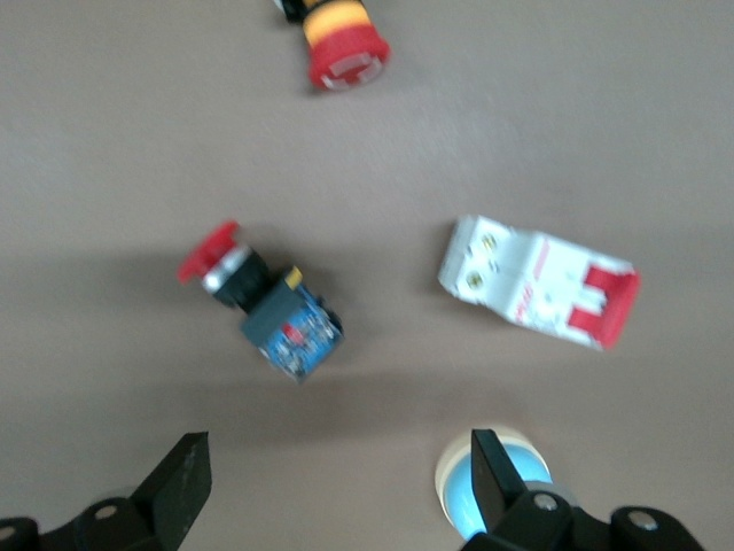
end effector centering move for the light blue bell at (x=459, y=498)	0.057m right and 0.061m down.
the light blue bell at (x=459, y=498) distance to camera	0.227m.
